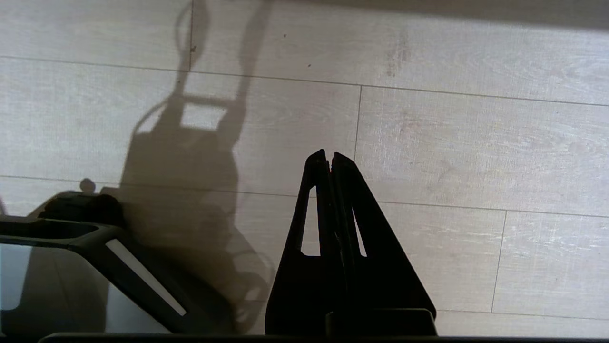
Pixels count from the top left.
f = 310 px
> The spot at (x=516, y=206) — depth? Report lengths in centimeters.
56.4
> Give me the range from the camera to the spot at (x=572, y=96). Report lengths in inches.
21.4
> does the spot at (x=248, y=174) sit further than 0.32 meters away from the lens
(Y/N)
Y.
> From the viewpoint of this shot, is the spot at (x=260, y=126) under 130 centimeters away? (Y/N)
Y.
